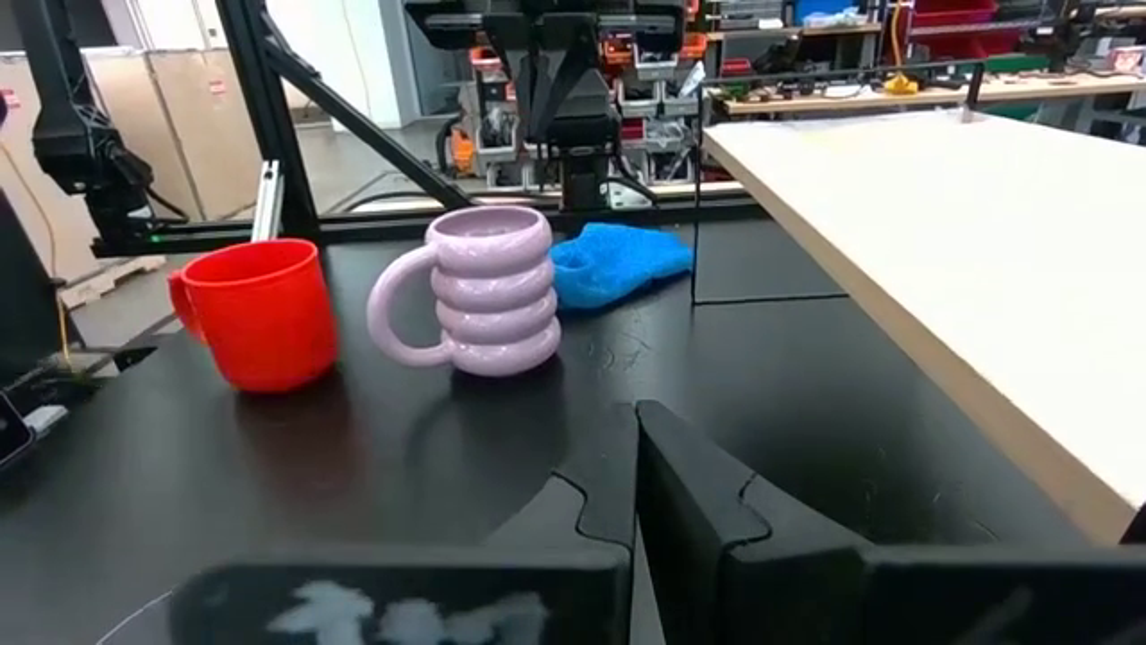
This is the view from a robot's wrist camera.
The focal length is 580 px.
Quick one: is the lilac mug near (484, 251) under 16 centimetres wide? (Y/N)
Y

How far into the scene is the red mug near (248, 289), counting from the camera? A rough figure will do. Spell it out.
thirty-seven centimetres

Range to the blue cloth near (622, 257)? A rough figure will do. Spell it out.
fifty-five centimetres

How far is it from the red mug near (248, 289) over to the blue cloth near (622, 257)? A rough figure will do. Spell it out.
thirty-one centimetres

